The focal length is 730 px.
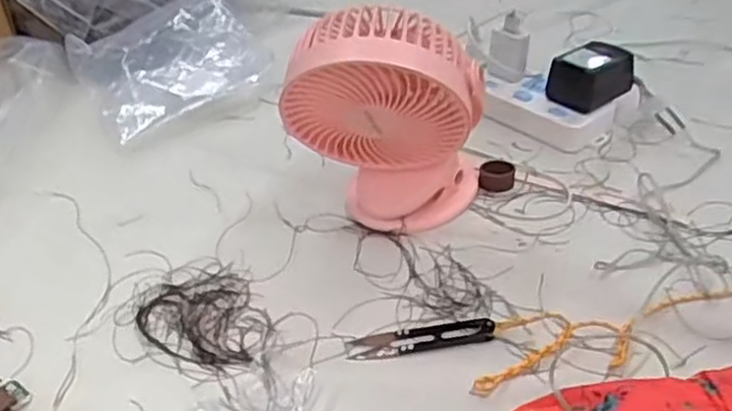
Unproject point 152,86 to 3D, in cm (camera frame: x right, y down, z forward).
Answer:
(-21.4, -11.9, 72.5)

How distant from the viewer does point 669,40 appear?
80.9 cm

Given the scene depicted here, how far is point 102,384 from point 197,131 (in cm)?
29.5

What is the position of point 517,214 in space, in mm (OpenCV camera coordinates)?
(125, 7, 605)

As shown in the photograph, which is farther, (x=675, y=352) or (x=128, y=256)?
(x=128, y=256)

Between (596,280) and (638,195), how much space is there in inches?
4.36

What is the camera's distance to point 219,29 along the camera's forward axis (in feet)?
2.591

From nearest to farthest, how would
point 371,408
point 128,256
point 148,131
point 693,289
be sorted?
point 371,408 < point 693,289 < point 128,256 < point 148,131

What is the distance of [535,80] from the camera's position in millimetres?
712

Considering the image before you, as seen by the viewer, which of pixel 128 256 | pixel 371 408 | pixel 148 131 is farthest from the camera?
pixel 148 131

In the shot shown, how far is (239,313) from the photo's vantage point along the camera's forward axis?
54.7 centimetres

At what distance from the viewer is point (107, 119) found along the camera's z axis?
712 mm

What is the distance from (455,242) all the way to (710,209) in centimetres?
21.2

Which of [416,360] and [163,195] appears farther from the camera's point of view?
[163,195]

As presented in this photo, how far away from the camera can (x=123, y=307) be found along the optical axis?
0.551 metres

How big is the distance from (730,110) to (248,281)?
0.487 meters

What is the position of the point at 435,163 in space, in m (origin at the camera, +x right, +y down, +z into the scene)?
(0.056, -0.034, 0.586)

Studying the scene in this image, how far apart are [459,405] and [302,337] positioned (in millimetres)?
123

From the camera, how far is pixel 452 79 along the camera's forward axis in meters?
0.489

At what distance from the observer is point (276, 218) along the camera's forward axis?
0.618m

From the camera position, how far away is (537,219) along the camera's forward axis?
601mm

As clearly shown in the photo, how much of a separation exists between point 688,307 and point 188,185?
42.3 cm

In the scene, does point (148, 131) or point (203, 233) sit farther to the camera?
point (148, 131)
